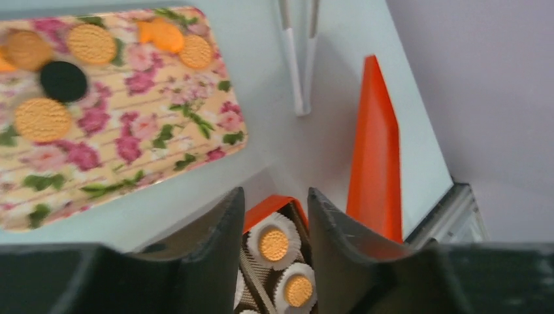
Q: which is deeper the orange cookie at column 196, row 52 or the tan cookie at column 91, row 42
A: the orange cookie
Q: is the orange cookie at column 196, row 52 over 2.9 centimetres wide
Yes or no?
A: yes
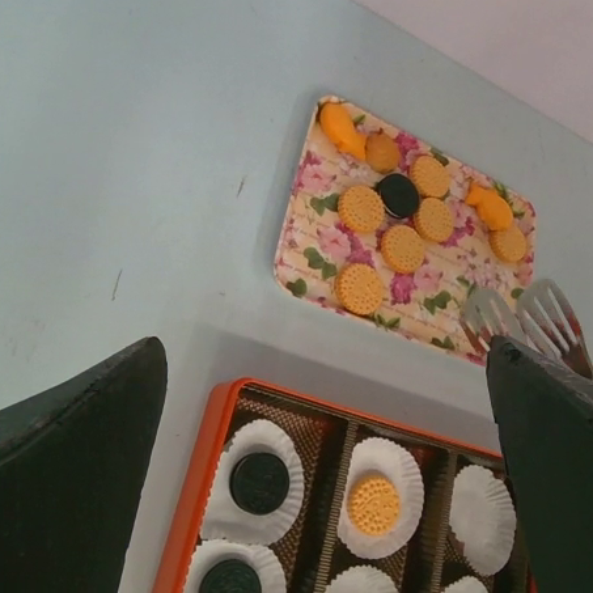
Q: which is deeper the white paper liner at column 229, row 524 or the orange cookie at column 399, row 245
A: the orange cookie
